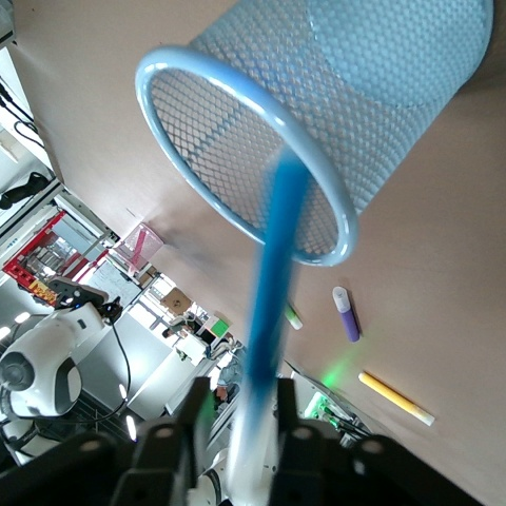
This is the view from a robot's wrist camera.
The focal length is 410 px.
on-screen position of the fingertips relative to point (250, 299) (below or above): Below.
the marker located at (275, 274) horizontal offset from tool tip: Right: 11 millimetres.
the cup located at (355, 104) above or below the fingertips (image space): Above.
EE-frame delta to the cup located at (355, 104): Right: 33 millimetres, up: 106 millimetres, back: 41 millimetres.
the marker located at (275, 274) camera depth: 123 millimetres.
